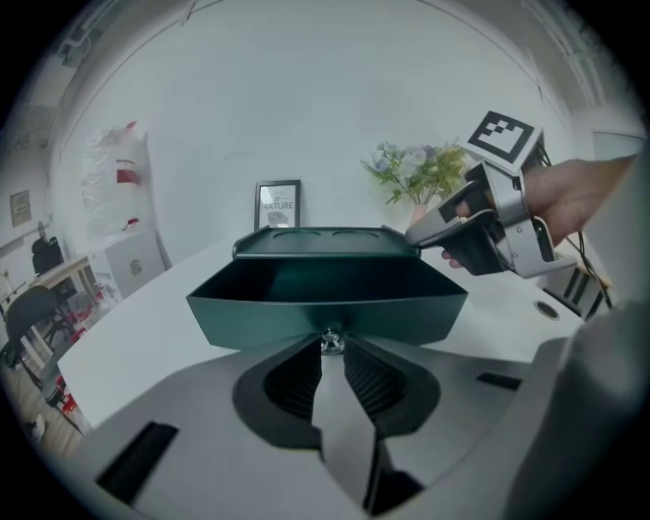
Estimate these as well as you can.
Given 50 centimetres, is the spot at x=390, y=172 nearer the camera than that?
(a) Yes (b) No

a

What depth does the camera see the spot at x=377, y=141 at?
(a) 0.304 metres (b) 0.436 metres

b

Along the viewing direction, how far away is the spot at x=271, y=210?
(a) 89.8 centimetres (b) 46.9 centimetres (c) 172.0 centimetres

b

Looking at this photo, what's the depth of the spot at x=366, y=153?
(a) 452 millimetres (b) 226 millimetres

a

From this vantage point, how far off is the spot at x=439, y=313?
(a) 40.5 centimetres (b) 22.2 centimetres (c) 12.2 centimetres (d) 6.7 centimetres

c

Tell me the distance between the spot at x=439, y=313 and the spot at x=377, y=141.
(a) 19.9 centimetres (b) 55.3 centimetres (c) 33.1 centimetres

b

